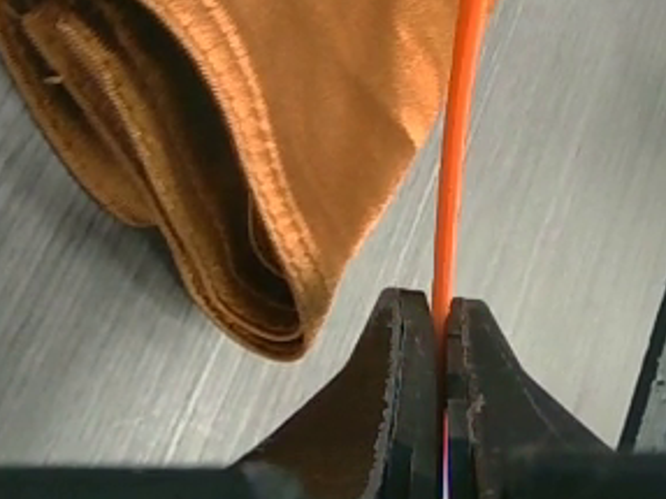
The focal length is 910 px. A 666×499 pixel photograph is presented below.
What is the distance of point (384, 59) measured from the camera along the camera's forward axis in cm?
15.2

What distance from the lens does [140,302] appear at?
15.1 cm

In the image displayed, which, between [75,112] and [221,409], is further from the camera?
[221,409]

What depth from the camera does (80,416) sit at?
0.15m

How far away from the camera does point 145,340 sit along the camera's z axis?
15.4 centimetres

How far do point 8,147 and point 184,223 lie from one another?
0.082ft

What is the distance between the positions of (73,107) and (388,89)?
0.05 metres

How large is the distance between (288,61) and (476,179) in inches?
5.04

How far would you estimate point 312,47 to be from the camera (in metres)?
0.13

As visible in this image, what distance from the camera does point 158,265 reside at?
0.15 metres

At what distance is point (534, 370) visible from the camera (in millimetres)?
320

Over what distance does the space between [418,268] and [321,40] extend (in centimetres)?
10.3

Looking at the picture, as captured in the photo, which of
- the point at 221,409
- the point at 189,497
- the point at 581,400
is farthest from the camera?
the point at 581,400

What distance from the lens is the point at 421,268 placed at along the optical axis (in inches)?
9.07

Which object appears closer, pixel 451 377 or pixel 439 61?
pixel 451 377

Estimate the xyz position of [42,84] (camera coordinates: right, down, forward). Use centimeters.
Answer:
(-3.7, -2.1, 12.1)

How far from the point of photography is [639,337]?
44.7 centimetres

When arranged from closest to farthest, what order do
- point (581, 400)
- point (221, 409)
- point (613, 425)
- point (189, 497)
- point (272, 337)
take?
1. point (189, 497)
2. point (272, 337)
3. point (221, 409)
4. point (581, 400)
5. point (613, 425)

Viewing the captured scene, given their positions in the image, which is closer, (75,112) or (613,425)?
(75,112)

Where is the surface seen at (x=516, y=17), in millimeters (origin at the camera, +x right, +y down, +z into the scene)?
(51, -64, 245)

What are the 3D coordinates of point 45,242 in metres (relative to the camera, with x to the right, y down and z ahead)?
(-0.039, -0.001, 0.132)

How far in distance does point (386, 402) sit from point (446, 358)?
0.02 metres
